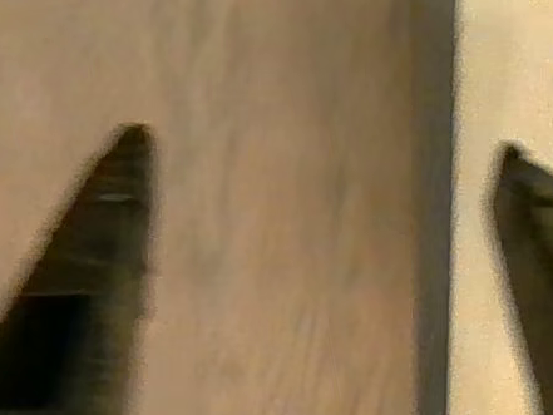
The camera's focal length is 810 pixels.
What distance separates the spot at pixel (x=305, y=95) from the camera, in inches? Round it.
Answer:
About 24in
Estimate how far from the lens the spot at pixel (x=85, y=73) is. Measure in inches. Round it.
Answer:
About 23in
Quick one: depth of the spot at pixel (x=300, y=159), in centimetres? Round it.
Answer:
About 63cm
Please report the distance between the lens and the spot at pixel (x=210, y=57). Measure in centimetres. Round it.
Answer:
About 59cm
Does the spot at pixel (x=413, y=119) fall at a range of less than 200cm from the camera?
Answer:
Yes
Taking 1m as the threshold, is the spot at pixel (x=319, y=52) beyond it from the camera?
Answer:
No
